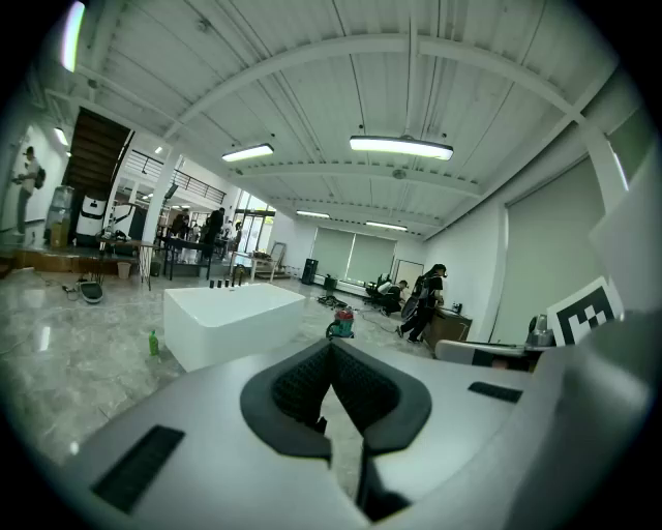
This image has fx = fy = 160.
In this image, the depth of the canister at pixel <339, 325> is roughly 2.3 meters.
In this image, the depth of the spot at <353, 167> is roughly 2.6 meters.
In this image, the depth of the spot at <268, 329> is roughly 1.5 meters.
